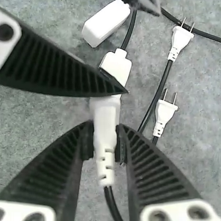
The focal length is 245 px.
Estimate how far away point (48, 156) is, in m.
0.09
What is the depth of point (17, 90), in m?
0.23
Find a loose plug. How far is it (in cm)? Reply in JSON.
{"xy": [180, 38], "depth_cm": 28.0}
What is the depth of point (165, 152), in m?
0.27
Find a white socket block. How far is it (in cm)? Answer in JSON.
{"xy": [106, 23], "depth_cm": 23.3}
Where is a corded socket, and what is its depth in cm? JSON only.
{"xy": [117, 66], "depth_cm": 23.9}
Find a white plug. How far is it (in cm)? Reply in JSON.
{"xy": [104, 112], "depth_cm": 11.1}
